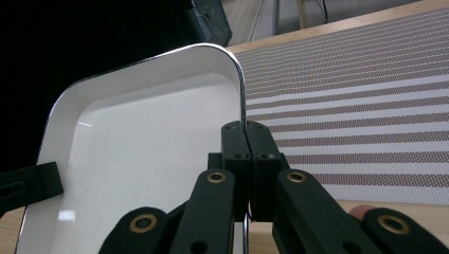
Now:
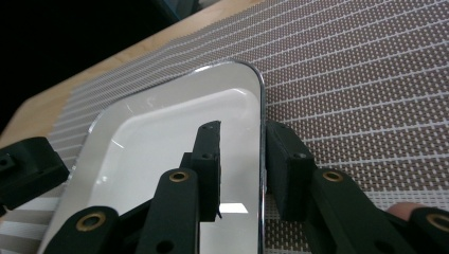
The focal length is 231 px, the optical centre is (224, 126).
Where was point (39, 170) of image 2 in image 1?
moved
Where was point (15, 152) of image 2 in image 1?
moved
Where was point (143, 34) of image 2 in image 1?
hidden
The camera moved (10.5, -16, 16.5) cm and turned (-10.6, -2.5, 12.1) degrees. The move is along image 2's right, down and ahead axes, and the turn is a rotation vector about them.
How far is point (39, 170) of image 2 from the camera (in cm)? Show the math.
In image 1: it moved, so can't triangulate
Estimated depth ≈ 13.3 cm
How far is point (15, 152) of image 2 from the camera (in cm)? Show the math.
In image 1: it moved, so can't triangulate
Estimated depth ≈ 13.2 cm
